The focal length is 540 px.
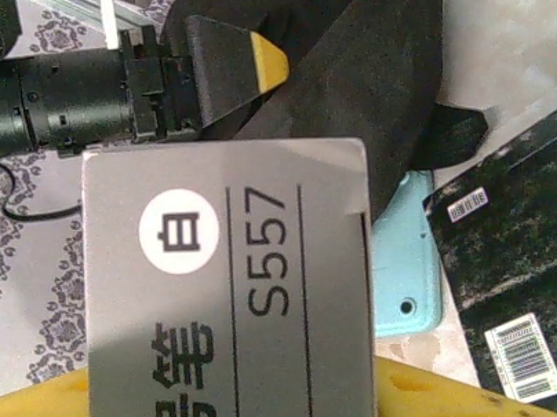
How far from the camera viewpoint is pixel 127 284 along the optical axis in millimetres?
64

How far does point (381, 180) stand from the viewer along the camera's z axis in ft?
1.162

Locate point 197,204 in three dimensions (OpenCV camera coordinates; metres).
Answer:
(-0.010, -0.001, 0.065)

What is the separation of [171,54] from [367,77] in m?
0.122

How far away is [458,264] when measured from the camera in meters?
0.320

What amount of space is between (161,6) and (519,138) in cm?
65.5

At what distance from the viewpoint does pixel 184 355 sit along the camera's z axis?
0.065m

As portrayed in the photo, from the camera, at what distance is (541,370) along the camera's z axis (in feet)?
0.878

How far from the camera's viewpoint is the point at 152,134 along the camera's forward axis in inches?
11.14

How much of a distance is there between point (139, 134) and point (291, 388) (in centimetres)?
23.4

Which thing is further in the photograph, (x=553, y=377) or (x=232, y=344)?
(x=553, y=377)

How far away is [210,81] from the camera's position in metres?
0.287

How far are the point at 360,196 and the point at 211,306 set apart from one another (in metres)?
0.022

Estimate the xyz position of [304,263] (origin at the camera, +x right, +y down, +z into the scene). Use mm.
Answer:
(3, 7, 66)

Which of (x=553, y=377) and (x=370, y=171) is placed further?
(x=370, y=171)

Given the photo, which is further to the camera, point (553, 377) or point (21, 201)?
point (21, 201)

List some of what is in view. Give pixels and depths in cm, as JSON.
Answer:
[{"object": "bag", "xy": [355, 21], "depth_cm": 31.7}, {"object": "grey marker box", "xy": [230, 310], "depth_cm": 6.5}]

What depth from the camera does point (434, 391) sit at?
0.078 m
